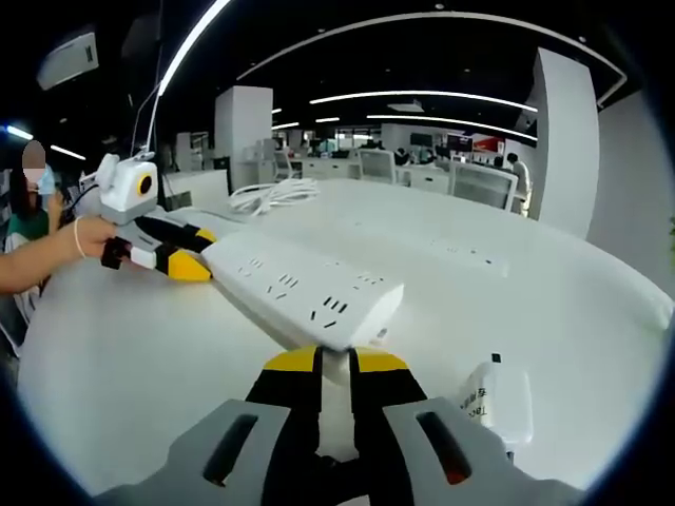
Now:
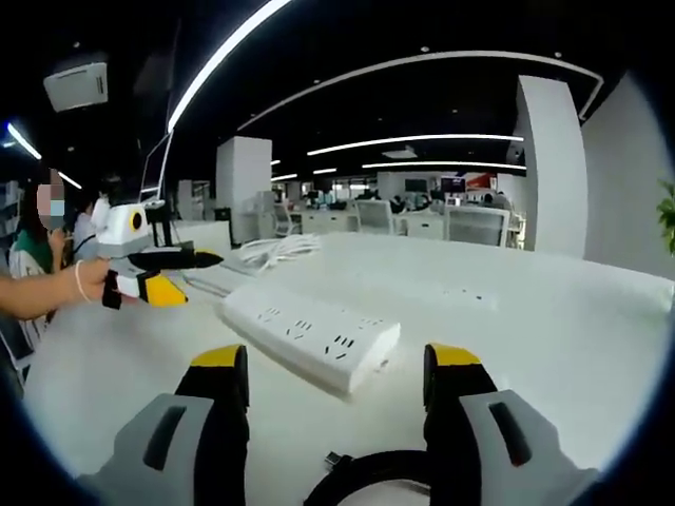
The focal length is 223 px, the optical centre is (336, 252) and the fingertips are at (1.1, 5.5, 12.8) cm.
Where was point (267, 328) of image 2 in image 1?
[247, 284]
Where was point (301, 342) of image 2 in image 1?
[283, 302]
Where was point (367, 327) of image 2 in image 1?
[364, 287]
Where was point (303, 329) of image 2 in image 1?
[287, 286]
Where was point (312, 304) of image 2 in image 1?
[303, 255]
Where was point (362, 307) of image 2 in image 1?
[359, 259]
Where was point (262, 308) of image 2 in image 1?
[244, 259]
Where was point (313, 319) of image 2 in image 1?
[301, 274]
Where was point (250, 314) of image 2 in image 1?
[231, 267]
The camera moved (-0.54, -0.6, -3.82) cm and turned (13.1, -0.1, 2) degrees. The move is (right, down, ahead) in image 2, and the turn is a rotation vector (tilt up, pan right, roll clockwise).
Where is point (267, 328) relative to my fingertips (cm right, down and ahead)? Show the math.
Same point in image 1: (247, 284)
Lens distortion: small
Without the rotation = (247, 284) rotated by (-13.1, 0.1, -2) degrees = (244, 342)
Shift in x = 244 - 267 = -23 px
Pixels from centre = 244 - 336 = -92 px
Depth = (focal length · move right - pixels from centre · move ahead) / shift = (223 · (-0.54) - (-92) · (-3.82)) / (-23) = (-120.42 - 351.44) / (-23) = -471.86 / (-23) = 20.5 cm
Right of the camera ≈ -6.8 cm
Down from the camera ≈ 7.5 cm
From the fingertips = (right, down, depth) - fingertips = (-6.8, 7.5, 20.5) - (1.1, 5.5, 12.8) = (-7.9, 2.0, 7.7) cm
Between the fingers? no
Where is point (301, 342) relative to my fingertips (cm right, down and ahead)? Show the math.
Same point in image 1: (283, 302)
Lens distortion: too large to triangulate
Depth by eye ≈ 18.6 cm
Right of the camera ≈ -3.1 cm
Down from the camera ≈ 8.0 cm
From the fingertips = (right, down, depth) - fingertips = (-3.1, 8.0, 18.6) - (1.1, 5.5, 12.8) = (-4.2, 2.5, 5.8) cm
Between the fingers? no
